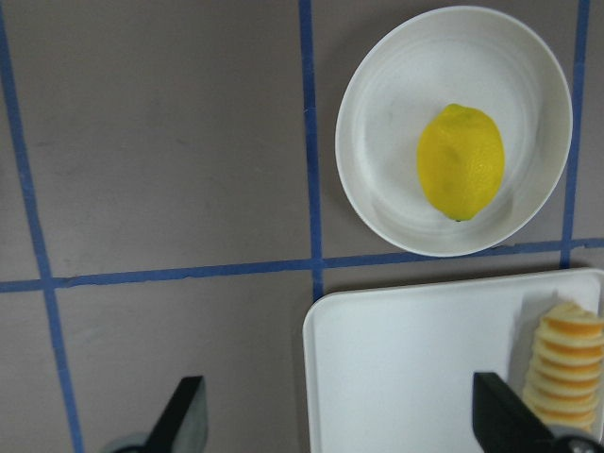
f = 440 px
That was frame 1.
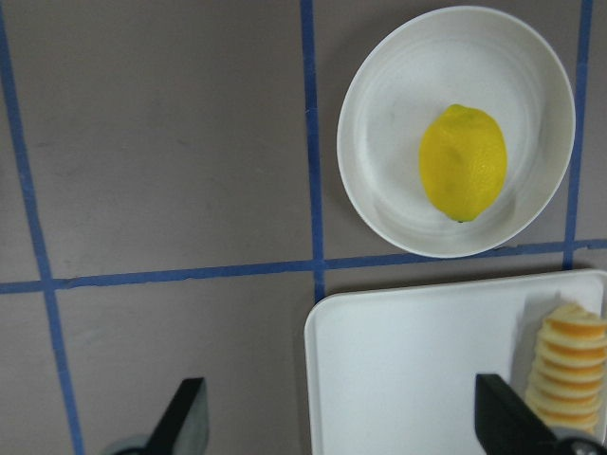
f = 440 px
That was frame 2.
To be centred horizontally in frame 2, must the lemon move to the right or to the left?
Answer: Left.
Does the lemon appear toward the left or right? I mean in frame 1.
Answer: Right.
